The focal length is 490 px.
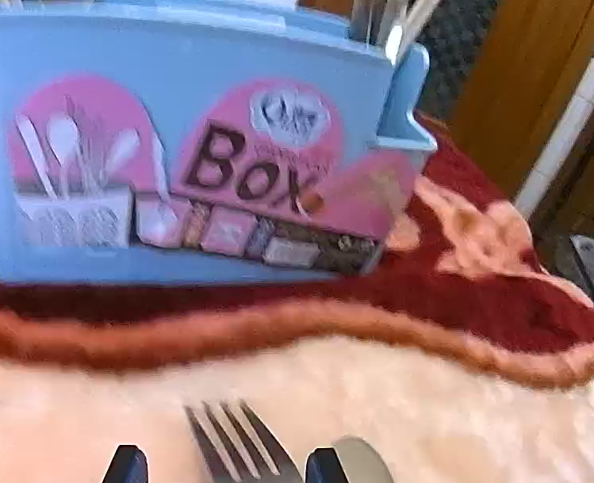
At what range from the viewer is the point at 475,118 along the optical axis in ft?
4.639

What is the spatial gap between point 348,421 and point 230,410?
0.147 ft

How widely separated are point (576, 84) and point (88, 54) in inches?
59.61

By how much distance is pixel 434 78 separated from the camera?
138.2cm

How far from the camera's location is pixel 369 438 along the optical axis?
0.166 m

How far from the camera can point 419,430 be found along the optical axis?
0.176 metres

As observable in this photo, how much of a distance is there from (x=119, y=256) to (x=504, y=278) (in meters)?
0.225

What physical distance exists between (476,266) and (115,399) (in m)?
0.252

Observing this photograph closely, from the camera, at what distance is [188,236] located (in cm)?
18.7

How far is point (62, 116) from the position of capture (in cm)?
14.3

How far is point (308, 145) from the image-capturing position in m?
0.182

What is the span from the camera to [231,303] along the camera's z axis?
19.8 cm

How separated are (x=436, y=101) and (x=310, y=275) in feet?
4.407

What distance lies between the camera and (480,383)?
20.8 centimetres

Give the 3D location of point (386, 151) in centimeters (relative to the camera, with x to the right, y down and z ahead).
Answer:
(3.8, -3.8, 20.0)

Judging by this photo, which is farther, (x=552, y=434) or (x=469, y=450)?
(x=552, y=434)

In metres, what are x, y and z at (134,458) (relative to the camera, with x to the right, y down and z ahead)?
(-0.037, 0.050, 0.100)

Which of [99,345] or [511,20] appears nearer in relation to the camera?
[99,345]

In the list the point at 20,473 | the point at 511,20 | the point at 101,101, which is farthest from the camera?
the point at 511,20

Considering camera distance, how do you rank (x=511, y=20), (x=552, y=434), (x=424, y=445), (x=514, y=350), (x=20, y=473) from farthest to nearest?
(x=511, y=20) > (x=514, y=350) > (x=552, y=434) > (x=424, y=445) > (x=20, y=473)

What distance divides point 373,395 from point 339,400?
0.051ft

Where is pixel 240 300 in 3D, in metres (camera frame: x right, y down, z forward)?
(-0.023, 0.025, 0.201)

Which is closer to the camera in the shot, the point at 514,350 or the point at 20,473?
the point at 20,473
